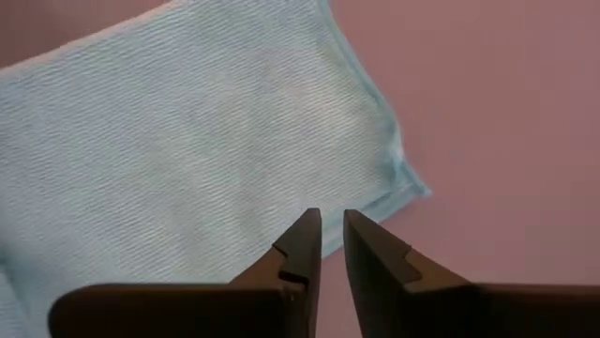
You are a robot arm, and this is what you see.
the spot at (60,138) camera range = 16 centimeters
lens-to-spot at (166,161) distance = 16 centimeters
the spot at (231,225) or the spot at (576,163) farther away = the spot at (576,163)
estimated depth of the spot at (32,143) = 16 centimeters
distance between the spot at (576,163) and the spot at (231,225) = 22 centimeters
depth of the spot at (95,158) = 16 centimeters
